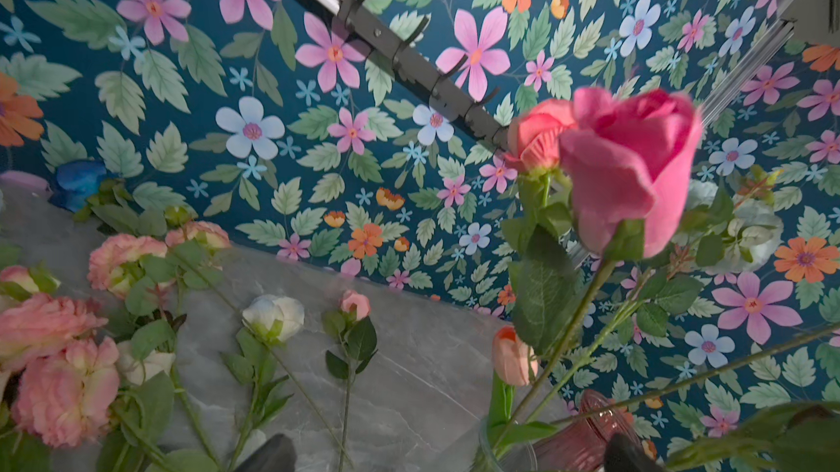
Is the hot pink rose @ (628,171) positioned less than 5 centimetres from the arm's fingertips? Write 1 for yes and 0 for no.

0

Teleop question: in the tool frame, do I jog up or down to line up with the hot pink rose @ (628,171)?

up

